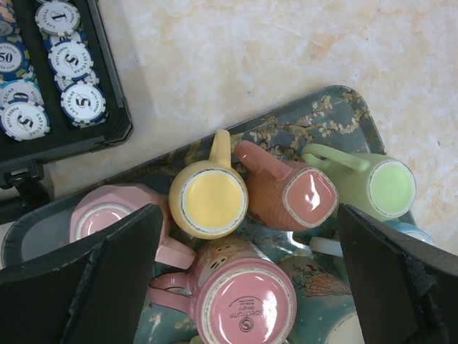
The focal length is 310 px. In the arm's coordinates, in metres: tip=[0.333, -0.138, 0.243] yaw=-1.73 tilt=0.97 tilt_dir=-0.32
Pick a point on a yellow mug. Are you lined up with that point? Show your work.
Yellow mug: pixel (208, 191)
Where the gripper would land, going straight down: (217, 206)
Offset right in the picture ≈ -0.008 m
Offset up in the picture ≈ 0.013 m
Picture right, in the arm's axes = (cos(yaw), sin(yaw)) = (cos(-1.73), sin(-1.73)) = (-0.159, -0.987)
Picture up, in the arm's axes = (-sin(yaw), cos(yaw)) = (0.987, -0.159)
Move = offset right * picture right + offset up * picture up = -0.008 * (-0.159, -0.987) + 0.013 * (0.987, -0.159) = (0.014, 0.006) m
Target = tip + move = (0.333, -0.138) + (0.014, 0.006) = (0.347, -0.132) m
Length of the move = sqrt(0.014^2 + 0.006^2) = 0.015 m
Lined up (within 0.02 m)? 0.015 < 0.02, so yes
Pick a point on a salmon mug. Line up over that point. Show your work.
Salmon mug: pixel (237, 301)
Where the gripper would land, going straight down: (217, 206)
Offset right in the picture ≈ 0.015 m
Offset up in the picture ≈ -0.077 m
Picture right, in the arm's axes = (cos(yaw), sin(yaw)) = (cos(-1.73), sin(-1.73)) = (-0.159, -0.987)
Picture up, in the arm's axes = (-sin(yaw), cos(yaw)) = (0.987, -0.159)
Move = offset right * picture right + offset up * picture up = 0.015 * (-0.159, -0.987) + (-0.077) * (0.987, -0.159) = (-0.078, -0.003) m
Target = tip + move = (0.333, -0.138) + (-0.078, -0.003) = (0.255, -0.141) m
Length of the move = sqrt((-0.078)^2 + (-0.003)^2) = 0.078 m
Lined up to begin with (within 0.02 m)? 0.078 >= 0.02, so no
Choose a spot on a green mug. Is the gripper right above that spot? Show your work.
Green mug: pixel (371, 177)
Where the gripper would land, going straight down: (217, 206)
Offset right in the picture ≈ 0.147 m
Offset up in the picture ≈ 0.027 m
Picture right, in the arm's axes = (cos(yaw), sin(yaw)) = (cos(-1.73), sin(-1.73)) = (-0.159, -0.987)
Picture up, in the arm's axes = (-sin(yaw), cos(yaw)) = (0.987, -0.159)
Move = offset right * picture right + offset up * picture up = 0.147 * (-0.159, -0.987) + 0.027 * (0.987, -0.159) = (0.003, -0.149) m
Target = tip + move = (0.333, -0.138) + (0.003, -0.149) = (0.336, -0.287) m
Length of the move = sqrt(0.003^2 + (-0.149)^2) = 0.149 m
Lined up (within 0.02 m)? 0.149 >= 0.02, so no
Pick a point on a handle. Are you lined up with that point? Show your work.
Handle: pixel (259, 160)
Where the gripper would land, going straight down: (217, 206)
Offset right in the picture ≈ 0.044 m
Offset up in the picture ≈ 0.043 m
Picture right, in the arm's axes = (cos(yaw), sin(yaw)) = (cos(-1.73), sin(-1.73)) = (-0.159, -0.987)
Picture up, in the arm's axes = (-sin(yaw), cos(yaw)) = (0.987, -0.159)
Move = offset right * picture right + offset up * picture up = 0.044 * (-0.159, -0.987) + 0.043 * (0.987, -0.159) = (0.035, -0.050) m
Target = tip + move = (0.333, -0.138) + (0.035, -0.050) = (0.368, -0.188) m
Length of the move = sqrt(0.035^2 + (-0.050)^2) = 0.061 m
Lined up (within 0.02 m)? 0.061 >= 0.02, so no
